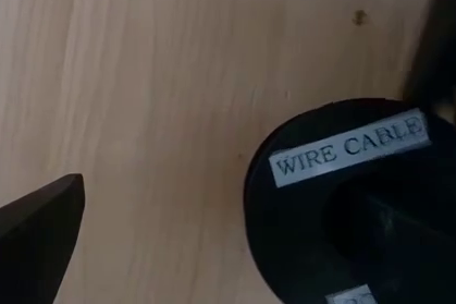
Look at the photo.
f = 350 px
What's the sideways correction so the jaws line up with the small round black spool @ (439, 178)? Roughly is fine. Roughly 6 cm to the right for the small round black spool @ (439, 178).
